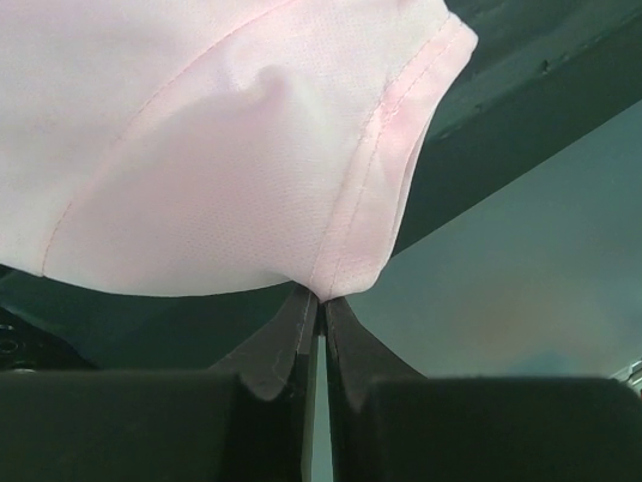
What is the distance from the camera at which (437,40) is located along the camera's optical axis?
0.546 feet

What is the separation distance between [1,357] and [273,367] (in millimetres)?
197

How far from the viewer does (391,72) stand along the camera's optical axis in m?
0.162

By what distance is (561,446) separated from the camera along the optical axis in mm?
30

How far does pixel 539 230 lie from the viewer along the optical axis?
30.9 cm

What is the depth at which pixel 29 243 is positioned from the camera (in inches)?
7.14

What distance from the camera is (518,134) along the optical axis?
248 mm

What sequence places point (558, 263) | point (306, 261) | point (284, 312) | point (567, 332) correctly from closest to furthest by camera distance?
point (284, 312), point (306, 261), point (558, 263), point (567, 332)

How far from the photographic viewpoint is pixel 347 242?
0.468ft

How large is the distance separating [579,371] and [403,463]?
54.1cm

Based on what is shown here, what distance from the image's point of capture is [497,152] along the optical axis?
25.1 centimetres

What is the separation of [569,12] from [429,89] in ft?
0.343

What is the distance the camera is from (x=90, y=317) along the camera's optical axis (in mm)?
225

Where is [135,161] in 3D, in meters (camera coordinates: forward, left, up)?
(0.168, 0.066, 0.029)

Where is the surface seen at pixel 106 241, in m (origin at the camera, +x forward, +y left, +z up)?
(0.179, 0.082, 0.000)

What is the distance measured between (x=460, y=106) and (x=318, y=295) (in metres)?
0.141

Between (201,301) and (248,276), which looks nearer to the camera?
(248,276)

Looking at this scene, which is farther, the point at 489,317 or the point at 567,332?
the point at 567,332

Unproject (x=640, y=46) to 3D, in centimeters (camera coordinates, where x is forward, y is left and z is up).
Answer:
(24.0, -16.6, 10.1)

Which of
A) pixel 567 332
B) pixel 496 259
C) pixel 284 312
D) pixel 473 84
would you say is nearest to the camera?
pixel 284 312

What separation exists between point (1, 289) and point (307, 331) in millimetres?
167

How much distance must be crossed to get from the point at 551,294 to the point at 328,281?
11.46 inches

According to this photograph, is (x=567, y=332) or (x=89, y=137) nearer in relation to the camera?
(x=89, y=137)
